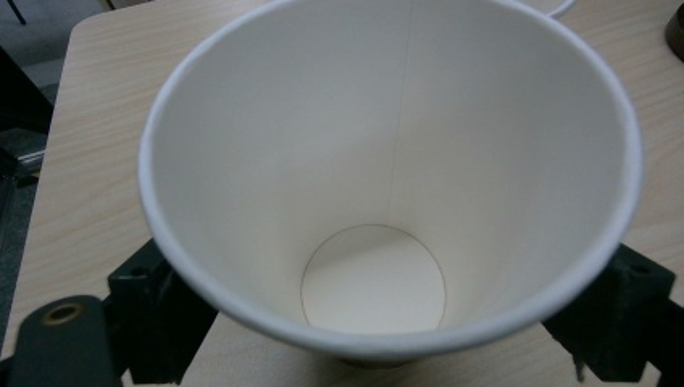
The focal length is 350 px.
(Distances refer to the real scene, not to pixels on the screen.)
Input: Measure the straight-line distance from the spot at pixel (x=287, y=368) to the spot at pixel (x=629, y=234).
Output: about 166 mm
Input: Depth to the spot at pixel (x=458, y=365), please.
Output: about 135 mm
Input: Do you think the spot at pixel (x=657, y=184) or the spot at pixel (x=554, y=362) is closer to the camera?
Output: the spot at pixel (x=554, y=362)
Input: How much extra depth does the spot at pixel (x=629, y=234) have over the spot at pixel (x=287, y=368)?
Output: about 23 mm
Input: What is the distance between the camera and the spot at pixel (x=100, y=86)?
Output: about 261 mm
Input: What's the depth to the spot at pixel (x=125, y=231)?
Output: about 183 mm
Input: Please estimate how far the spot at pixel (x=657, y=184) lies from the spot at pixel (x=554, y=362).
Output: about 112 mm
